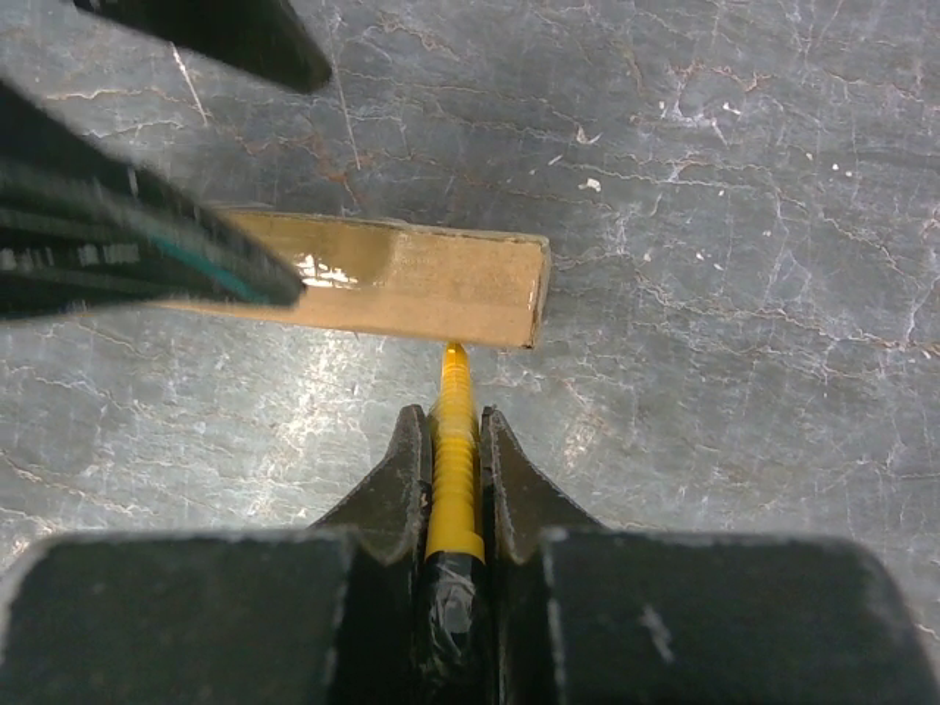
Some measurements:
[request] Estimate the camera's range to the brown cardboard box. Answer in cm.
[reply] Relative to the camera, the brown cardboard box sits at a depth of 16.6 centimeters.
